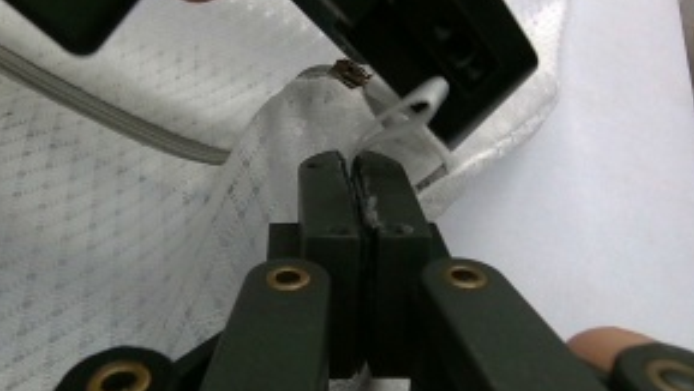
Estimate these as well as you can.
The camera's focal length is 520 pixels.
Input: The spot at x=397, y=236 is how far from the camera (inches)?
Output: 3.1 in
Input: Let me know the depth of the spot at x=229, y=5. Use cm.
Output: 19.8 cm
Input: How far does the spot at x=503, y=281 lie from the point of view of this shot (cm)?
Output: 7.3 cm
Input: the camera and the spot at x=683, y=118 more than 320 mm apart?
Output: nope
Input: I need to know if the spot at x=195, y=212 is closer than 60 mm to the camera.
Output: nope
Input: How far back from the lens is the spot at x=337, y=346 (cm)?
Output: 8.1 cm
